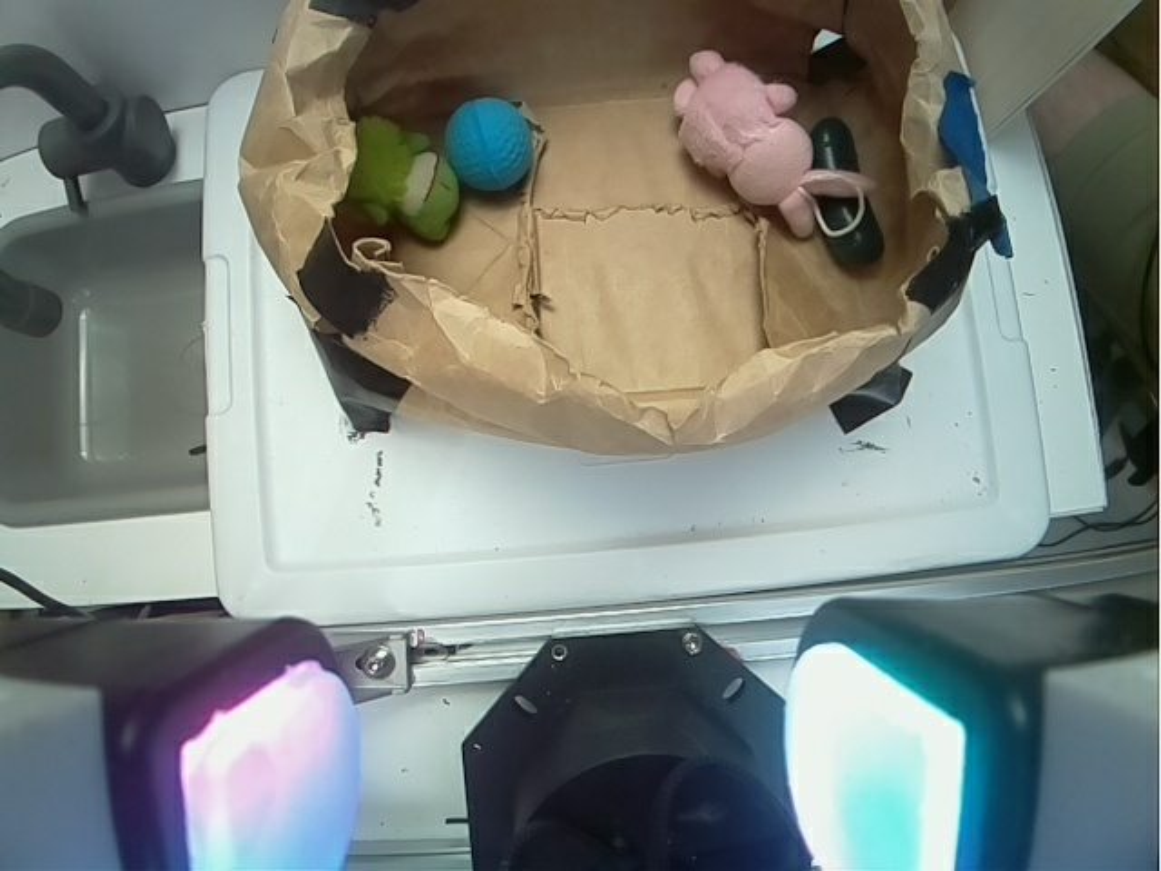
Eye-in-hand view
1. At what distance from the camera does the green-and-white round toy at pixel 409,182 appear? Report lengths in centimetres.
approximately 27 centimetres
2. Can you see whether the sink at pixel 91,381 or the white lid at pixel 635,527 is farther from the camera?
the sink
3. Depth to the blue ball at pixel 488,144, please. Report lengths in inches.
approximately 10 inches
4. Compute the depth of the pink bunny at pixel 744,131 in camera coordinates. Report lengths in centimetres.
approximately 26 centimetres
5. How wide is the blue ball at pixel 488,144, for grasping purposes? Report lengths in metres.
approximately 0.04 metres
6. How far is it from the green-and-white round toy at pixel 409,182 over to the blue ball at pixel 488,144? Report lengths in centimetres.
approximately 4 centimetres
